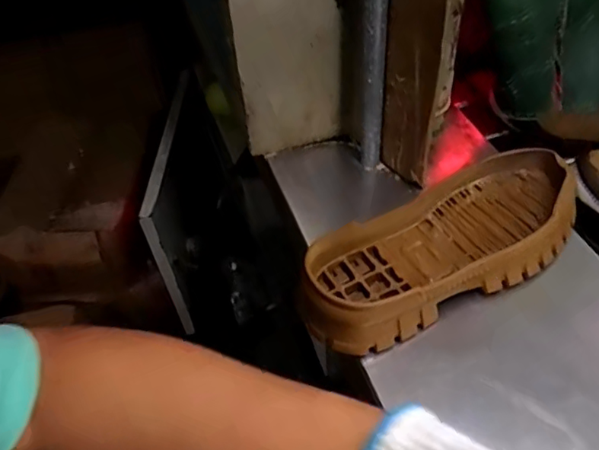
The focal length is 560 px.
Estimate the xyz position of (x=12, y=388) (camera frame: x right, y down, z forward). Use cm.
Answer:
(-14.6, 8.3, 28.5)

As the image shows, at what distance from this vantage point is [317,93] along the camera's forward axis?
1.905 ft

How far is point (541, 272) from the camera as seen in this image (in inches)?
19.06

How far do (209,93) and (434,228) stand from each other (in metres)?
0.49

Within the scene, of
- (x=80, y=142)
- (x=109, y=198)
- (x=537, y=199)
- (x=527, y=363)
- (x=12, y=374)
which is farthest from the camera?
(x=80, y=142)

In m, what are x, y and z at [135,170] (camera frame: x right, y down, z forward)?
(-0.298, -0.099, 1.021)

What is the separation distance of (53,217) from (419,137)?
0.74 meters

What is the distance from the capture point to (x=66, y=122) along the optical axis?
1.38 meters

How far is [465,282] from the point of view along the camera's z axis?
44.6 centimetres

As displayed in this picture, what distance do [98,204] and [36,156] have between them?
55.9 centimetres

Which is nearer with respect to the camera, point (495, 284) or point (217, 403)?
point (217, 403)

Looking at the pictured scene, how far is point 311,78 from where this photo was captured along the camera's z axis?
0.56 m

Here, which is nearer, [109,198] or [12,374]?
[12,374]

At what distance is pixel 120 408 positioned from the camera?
0.980ft

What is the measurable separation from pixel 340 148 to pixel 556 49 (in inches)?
10.04

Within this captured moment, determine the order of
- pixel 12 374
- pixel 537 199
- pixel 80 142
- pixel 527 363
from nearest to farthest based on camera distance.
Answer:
pixel 12 374
pixel 527 363
pixel 537 199
pixel 80 142

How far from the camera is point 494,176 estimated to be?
561mm

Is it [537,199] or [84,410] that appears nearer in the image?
[84,410]

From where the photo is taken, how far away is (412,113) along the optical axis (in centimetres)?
53.1

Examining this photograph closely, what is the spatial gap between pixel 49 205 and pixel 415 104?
0.79 m

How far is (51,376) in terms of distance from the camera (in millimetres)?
299

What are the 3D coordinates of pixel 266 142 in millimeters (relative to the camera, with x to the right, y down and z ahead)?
(-35, -88, 604)

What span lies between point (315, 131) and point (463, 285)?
0.832ft
